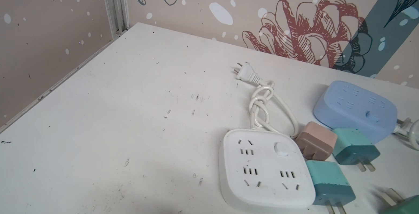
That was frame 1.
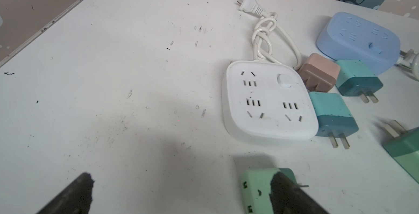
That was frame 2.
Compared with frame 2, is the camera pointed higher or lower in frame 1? higher
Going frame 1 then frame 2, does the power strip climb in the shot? yes
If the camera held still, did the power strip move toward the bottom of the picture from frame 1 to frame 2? no
